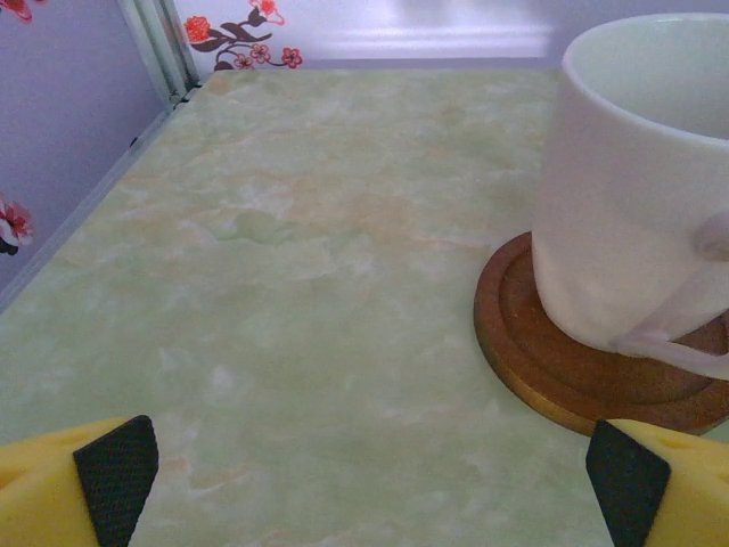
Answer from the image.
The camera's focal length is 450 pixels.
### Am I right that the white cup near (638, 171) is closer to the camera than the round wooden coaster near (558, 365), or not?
Yes.

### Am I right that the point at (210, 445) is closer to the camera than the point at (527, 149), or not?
Yes.

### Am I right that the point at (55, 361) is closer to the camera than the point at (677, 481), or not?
No.

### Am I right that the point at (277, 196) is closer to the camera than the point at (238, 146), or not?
Yes.

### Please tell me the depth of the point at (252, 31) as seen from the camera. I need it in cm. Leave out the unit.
42.1

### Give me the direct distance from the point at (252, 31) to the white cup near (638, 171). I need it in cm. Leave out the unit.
41.1

